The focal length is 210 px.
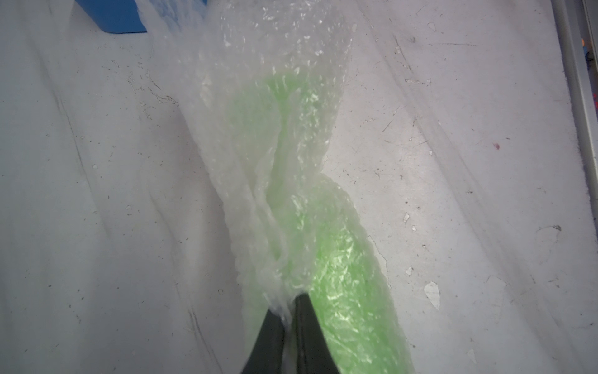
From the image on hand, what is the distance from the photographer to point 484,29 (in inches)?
7.75

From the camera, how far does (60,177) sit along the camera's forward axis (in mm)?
199

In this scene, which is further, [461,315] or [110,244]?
[110,244]

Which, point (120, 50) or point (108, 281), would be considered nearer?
point (108, 281)

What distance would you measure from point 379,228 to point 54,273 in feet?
0.939

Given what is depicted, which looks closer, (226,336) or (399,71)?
(226,336)

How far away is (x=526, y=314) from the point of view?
15.8 cm

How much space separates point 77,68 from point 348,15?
284 millimetres

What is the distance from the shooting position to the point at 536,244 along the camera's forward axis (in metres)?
0.165

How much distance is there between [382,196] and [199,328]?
0.182 meters

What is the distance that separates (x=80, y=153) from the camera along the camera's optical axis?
20.2 centimetres

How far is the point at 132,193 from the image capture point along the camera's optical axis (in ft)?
0.631

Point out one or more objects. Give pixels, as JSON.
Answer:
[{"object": "goblet", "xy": [343, 291]}]

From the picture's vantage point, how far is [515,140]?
0.586ft

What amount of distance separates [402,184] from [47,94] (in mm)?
359

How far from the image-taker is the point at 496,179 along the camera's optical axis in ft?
0.572

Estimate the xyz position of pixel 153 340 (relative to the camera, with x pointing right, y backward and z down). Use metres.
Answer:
(-0.116, -0.172, 0.120)

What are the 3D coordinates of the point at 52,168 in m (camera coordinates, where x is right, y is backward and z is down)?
(-0.234, -0.202, -0.014)
